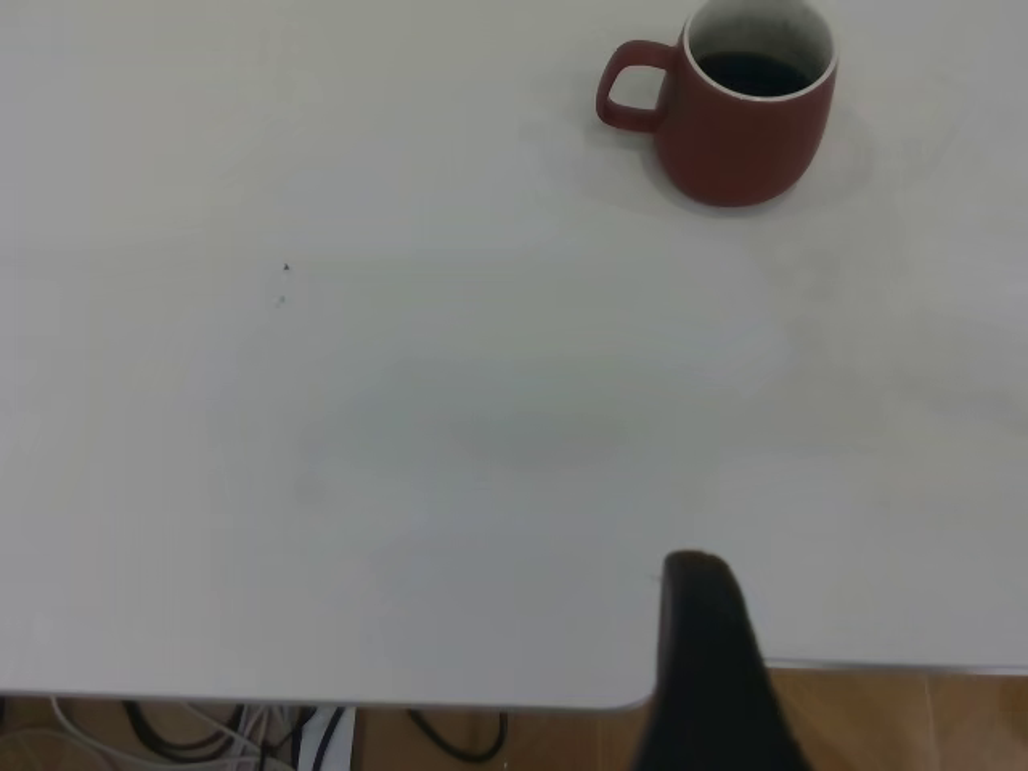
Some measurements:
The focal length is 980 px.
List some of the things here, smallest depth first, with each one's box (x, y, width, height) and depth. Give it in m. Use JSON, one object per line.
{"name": "red mug", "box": [596, 0, 241, 206], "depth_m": 0.501}
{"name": "white cable", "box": [230, 705, 32, 52], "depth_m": 1.219}
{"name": "black cable", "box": [122, 700, 122, 63], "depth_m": 1.235}

